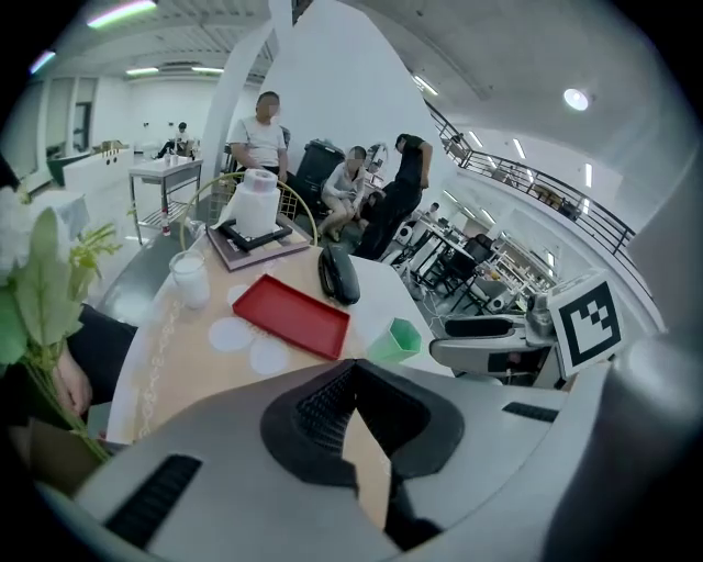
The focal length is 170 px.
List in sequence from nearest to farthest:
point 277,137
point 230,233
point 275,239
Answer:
point 230,233 < point 275,239 < point 277,137

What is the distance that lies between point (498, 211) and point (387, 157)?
11.150ft

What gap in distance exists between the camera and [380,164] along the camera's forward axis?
9.244ft

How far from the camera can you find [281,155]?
1.31 meters

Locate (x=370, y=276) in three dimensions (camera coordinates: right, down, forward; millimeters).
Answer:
(57, -11, 513)

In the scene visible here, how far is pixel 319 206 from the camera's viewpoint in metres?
2.37

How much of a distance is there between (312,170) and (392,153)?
1.76m

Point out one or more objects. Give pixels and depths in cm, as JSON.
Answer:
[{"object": "tray", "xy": [291, 316], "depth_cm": 29.0}]

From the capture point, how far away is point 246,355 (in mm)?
208

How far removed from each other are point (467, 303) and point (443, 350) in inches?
118.51

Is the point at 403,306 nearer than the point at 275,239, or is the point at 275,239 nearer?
the point at 275,239

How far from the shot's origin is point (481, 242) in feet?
7.60

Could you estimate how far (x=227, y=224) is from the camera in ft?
1.06

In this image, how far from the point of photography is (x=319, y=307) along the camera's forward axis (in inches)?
13.04

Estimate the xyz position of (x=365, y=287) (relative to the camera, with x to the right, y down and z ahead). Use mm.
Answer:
(35, 21, 460)

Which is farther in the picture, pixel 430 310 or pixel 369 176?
pixel 369 176

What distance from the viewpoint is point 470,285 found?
204.1 cm

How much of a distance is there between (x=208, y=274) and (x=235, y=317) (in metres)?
0.12
